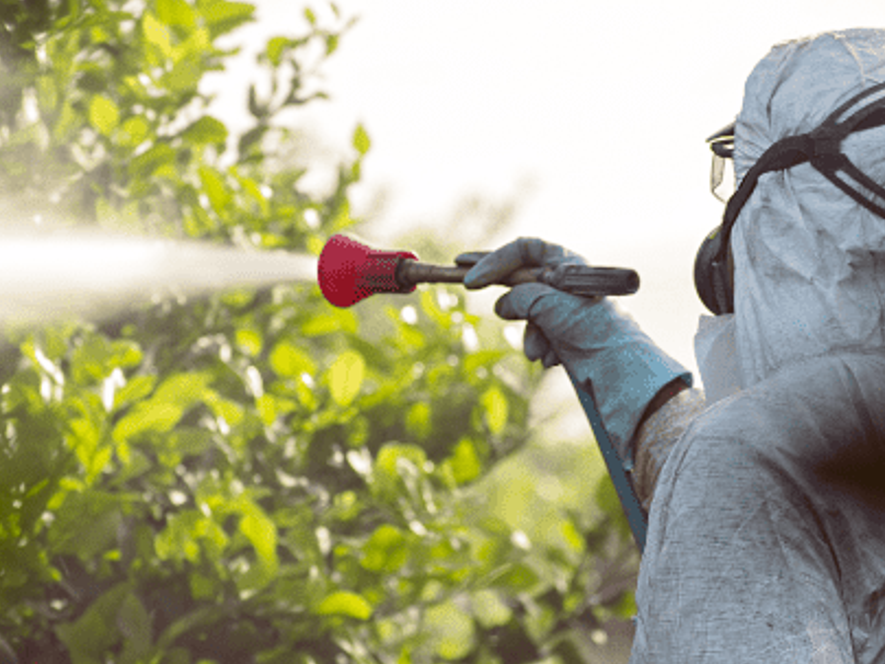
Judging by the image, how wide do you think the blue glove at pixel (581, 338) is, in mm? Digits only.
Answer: 99
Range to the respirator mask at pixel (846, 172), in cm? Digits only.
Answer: 125.1
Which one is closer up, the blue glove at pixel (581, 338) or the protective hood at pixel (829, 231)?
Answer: protective hood
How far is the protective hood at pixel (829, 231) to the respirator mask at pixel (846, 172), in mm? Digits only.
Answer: 56
